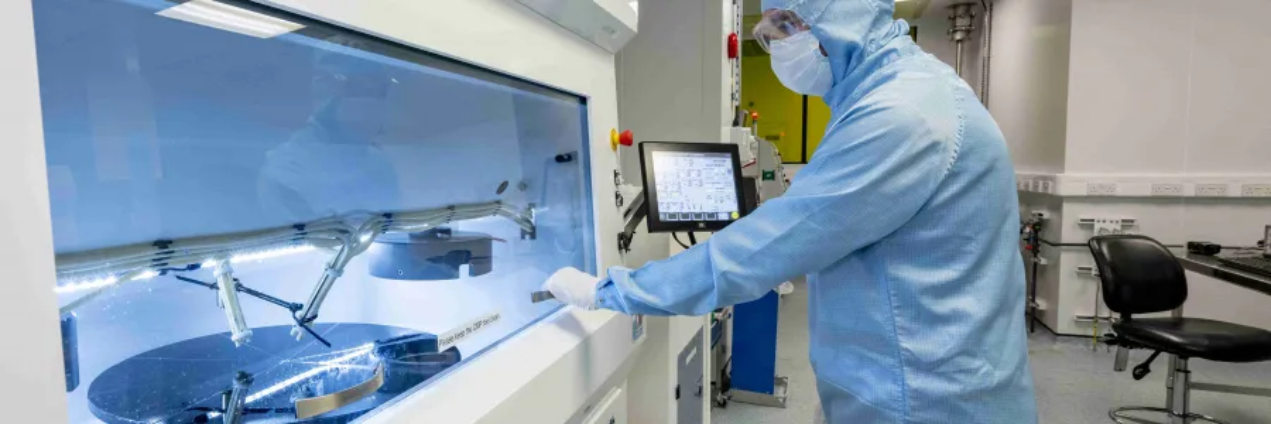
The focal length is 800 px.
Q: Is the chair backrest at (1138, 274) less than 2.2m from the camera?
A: no
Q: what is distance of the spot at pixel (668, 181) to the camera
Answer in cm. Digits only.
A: 157.1
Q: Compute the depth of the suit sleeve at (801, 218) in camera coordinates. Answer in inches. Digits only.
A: 45.1
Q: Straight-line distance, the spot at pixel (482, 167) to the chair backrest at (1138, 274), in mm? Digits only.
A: 2504
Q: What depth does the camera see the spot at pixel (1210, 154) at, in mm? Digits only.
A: 3689
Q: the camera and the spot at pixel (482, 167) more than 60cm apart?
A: yes
